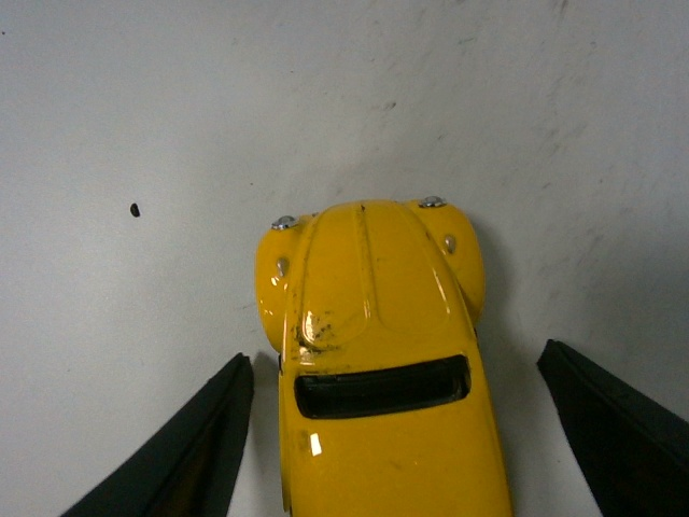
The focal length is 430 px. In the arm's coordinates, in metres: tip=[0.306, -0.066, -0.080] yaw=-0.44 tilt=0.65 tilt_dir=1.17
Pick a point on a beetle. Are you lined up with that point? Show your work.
Beetle: at (377, 312)
Going straight down, the gripper lands at: (378, 359)
Gap right in the picture ≈ -0.002 m
Gap up in the picture ≈ 0.011 m
Picture right, in the arm's axes = (cos(yaw), sin(yaw)) = (cos(-0.44), sin(-0.44)) = (0.905, -0.426)
Picture up, in the arm's axes = (-sin(yaw), cos(yaw)) = (0.426, 0.905)
Move = gap right × picture right + gap up × picture up = -0.002 × (0.905, -0.426) + 0.011 × (0.426, 0.905) = (0.003, 0.011) m
Goal = tip + move = (0.306, -0.066) + (0.003, 0.011) = (0.309, -0.055) m
Distance to move = √(0.003² + 0.011²) = 0.011 m
Lined up (within 0.02 m)? 0.011 < 0.02, so yes
